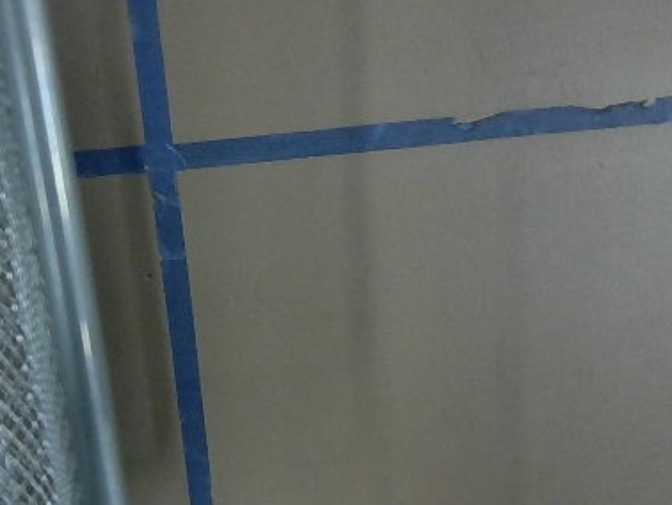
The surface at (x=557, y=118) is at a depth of 32 centimeters.
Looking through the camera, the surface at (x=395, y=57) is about 30 centimeters away.
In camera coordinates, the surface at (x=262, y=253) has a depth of 32 centimeters.
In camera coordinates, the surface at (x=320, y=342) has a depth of 34 centimeters.
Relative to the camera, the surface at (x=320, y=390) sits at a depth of 34 centimeters.
